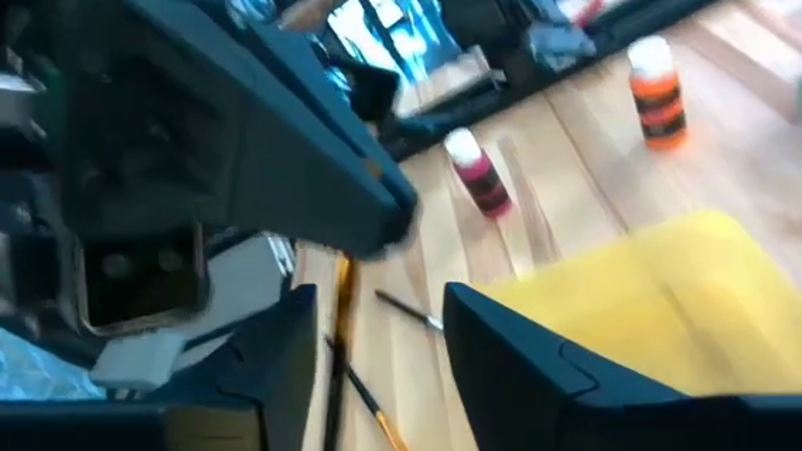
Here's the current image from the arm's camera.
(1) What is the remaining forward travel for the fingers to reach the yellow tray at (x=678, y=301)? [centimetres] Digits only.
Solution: 19.7
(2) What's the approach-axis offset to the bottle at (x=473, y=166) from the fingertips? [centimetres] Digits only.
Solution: 33.0
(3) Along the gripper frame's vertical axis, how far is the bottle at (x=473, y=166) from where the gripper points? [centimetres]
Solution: down: 4.2
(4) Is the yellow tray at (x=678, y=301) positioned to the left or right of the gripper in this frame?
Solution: right
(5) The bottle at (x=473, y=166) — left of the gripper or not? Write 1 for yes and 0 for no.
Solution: 0
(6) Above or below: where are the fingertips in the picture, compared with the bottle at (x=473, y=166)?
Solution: below
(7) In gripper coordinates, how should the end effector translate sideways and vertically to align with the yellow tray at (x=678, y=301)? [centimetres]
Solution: right: 23.1 / down: 11.1
